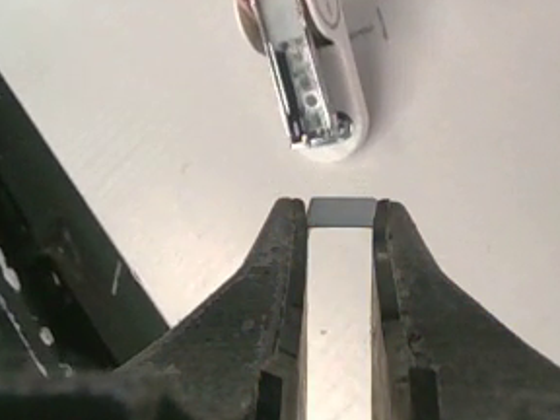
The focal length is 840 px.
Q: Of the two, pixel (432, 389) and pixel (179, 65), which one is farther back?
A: pixel (179, 65)
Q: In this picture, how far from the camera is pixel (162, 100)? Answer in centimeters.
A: roughly 32.2 centimetres
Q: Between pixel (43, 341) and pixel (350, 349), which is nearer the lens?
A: pixel (350, 349)
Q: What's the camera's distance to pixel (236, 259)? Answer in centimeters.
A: roughly 29.8 centimetres
